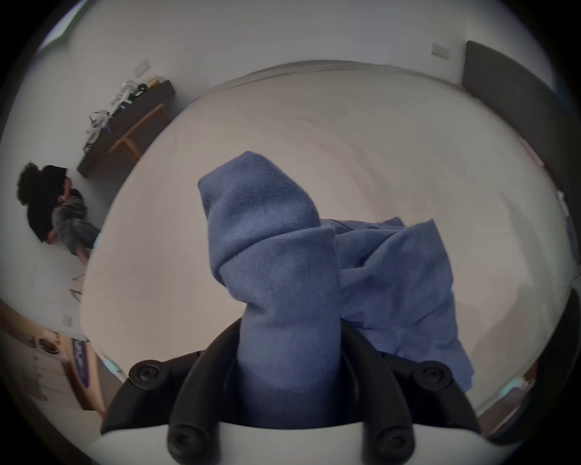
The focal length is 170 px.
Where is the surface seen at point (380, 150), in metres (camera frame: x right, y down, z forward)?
(0.141, -0.130, 0.228)

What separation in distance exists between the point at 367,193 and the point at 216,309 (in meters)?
0.22

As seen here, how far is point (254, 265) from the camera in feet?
0.21

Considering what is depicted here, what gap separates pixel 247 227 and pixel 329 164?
20.1cm

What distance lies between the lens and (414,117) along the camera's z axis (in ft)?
0.91

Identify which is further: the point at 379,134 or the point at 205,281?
the point at 379,134

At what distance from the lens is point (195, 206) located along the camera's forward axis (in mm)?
243

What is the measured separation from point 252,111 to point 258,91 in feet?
0.77

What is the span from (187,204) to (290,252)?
25.8 centimetres

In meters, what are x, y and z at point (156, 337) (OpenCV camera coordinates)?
(-0.175, 0.137, 0.153)

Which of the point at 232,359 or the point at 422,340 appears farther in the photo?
the point at 422,340

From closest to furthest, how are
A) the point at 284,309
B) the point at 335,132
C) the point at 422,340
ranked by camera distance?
the point at 284,309, the point at 422,340, the point at 335,132

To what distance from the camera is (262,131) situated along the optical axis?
313mm

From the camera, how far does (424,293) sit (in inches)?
4.64

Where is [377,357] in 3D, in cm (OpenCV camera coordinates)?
(3.6, 5.2, 5.4)

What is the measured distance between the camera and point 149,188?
322 mm

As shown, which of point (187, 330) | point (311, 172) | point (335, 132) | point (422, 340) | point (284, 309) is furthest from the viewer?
point (335, 132)

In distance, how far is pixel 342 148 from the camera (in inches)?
9.49

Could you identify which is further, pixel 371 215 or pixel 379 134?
pixel 379 134

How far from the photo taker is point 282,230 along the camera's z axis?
6.6 cm

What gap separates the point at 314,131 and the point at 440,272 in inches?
11.38

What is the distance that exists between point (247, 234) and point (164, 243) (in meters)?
0.24

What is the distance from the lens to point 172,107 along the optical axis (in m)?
0.95
